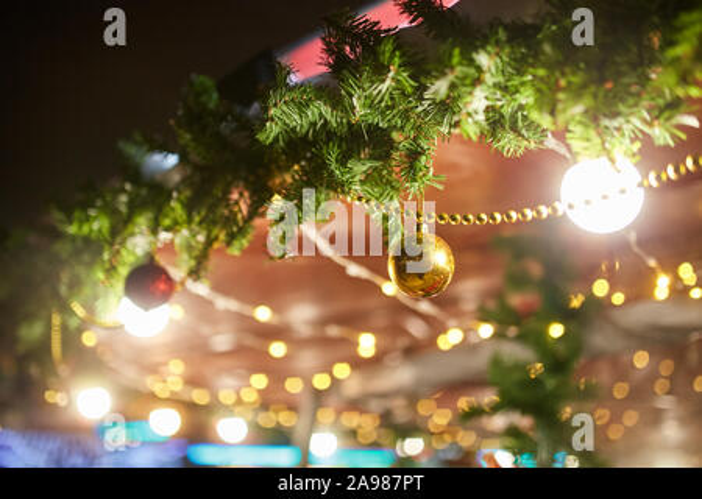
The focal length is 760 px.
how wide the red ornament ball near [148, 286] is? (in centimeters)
Approx. 5.7 centimeters.
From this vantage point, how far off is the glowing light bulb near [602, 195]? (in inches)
Approx. 28.4 inches.
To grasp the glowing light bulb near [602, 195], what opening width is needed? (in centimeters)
Approx. 7.9 centimeters.
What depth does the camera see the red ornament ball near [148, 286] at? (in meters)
Approx. 0.892 meters.
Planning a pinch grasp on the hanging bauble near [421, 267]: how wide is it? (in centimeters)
Approx. 6.3 centimeters.
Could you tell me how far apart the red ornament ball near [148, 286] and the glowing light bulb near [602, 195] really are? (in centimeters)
Approx. 51.4 centimeters.
